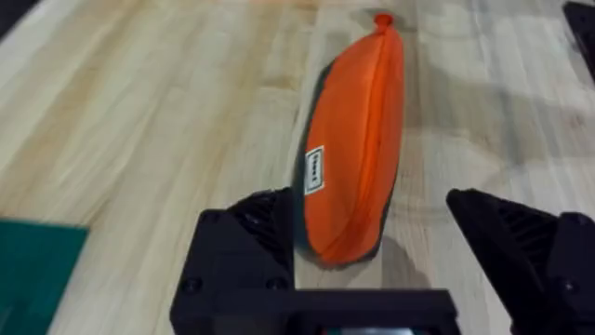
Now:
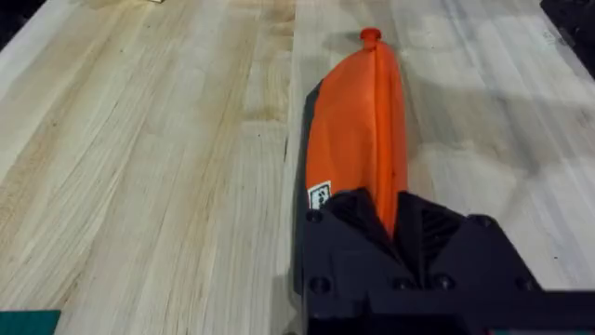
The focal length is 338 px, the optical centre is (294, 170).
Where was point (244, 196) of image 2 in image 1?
[254, 153]
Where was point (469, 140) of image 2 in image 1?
[465, 129]
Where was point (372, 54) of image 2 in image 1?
[380, 39]
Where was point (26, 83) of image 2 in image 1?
[68, 27]
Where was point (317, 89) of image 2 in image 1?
[330, 65]
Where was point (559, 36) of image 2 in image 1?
[573, 41]
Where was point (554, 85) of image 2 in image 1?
[557, 88]
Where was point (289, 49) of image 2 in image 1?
[312, 23]
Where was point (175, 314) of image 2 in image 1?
[186, 241]
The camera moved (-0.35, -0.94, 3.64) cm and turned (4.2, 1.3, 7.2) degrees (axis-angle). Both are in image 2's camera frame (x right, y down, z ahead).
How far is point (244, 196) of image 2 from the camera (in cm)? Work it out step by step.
Same point in image 1: (254, 153)
Lens distortion: small
With the camera's turn undone = (254, 153) rotated by (-4.2, -1.3, -7.2) degrees = (246, 183)
Parallax in y = 183 − 196 = -13 px
Pixels from centre = 183 − 170 = 13 px
Depth = (focal length × move down − pixels from centre × move ahead) / parallax = (338 × (-0.94) − 13 × 3.64) / (-13) = (-317.72 − 47.32) / (-13) = -365.04 / (-13) = 28.1 cm
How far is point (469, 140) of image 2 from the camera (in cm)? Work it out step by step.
Same point in image 1: (465, 129)
Lens distortion: small
With the camera's turn undone = (465, 129) rotated by (-4.2, -1.3, -7.2) degrees = (449, 134)
Parallax in x = 449 − 469 = -20 px
Pixels from centre = 449 − 294 = 155 px
Depth = (focal length × move right − pixels from centre × move ahead) / parallax = (338 × (-0.35) − 155 × 3.64) / (-20) = (-118.3 − 564.2) / (-20) = -682.5 / (-20) = 34.1 cm
